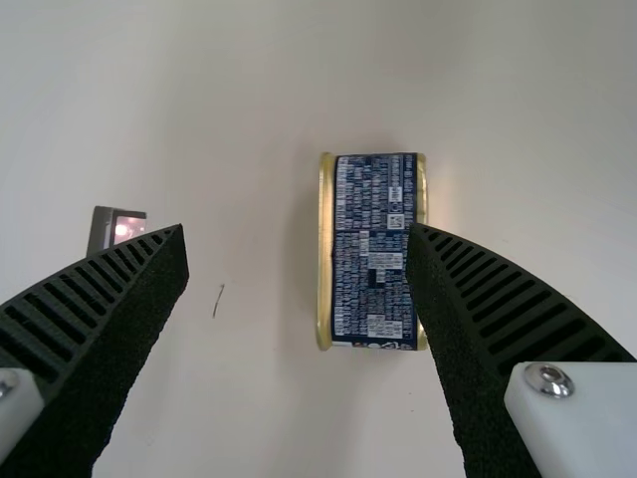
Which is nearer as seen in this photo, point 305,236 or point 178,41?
point 305,236

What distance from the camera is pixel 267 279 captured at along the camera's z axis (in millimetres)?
252

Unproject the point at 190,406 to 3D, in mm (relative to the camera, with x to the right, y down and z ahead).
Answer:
(-86, 117, 259)

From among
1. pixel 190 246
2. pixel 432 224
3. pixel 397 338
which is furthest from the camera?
pixel 190 246

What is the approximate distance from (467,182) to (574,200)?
0.189ft

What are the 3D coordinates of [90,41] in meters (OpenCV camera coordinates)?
(-0.186, -0.156, 0.312)

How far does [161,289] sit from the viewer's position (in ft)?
0.382

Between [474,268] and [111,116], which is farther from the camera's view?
[111,116]

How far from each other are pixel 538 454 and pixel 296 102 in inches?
9.43

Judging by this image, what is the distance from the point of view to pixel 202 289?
10.38 inches

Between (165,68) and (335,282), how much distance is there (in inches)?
8.49

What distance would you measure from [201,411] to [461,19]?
0.988 feet

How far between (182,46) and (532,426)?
1.031ft

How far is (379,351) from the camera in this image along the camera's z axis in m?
0.232

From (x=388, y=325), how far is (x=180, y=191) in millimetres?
176

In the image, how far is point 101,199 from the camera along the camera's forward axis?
29.4 cm

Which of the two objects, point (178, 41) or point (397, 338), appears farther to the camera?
point (178, 41)

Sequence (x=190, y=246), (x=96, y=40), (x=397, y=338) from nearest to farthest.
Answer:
(x=397, y=338)
(x=190, y=246)
(x=96, y=40)

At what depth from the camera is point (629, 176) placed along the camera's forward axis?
20.8 centimetres

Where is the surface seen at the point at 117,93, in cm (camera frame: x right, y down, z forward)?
(-15.6, -10.9, 30.0)

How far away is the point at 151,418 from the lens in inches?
10.43

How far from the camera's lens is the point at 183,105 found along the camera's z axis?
0.283m

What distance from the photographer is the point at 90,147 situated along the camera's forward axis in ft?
0.989
